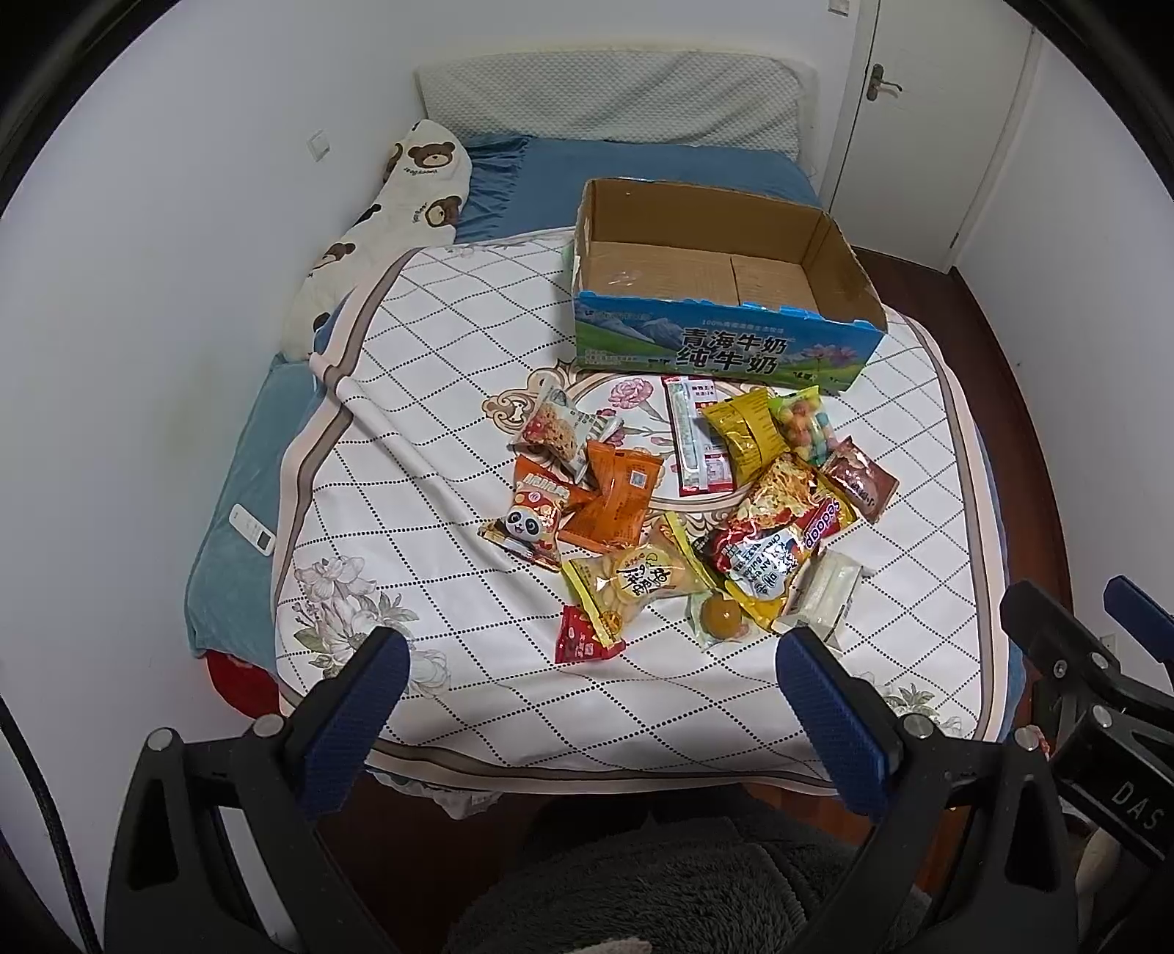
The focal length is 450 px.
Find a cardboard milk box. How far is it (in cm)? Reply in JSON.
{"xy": [690, 279], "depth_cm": 49.7}
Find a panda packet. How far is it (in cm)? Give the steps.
Position in the image: (527, 528)
Edges: (516, 556), (557, 478)
Apparent span = sqrt((557 - 516)^2 + (556 - 478)^2) = 88 px
True span: about 7.7 cm
Distance from the camera = focal length * true span / apparent span = 450 * 7.7 / 88 = 39.4 cm
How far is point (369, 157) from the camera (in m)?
0.96
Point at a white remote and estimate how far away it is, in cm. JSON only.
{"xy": [250, 528], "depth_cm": 70.7}
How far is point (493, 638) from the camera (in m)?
0.38
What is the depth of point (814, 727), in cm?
9.6
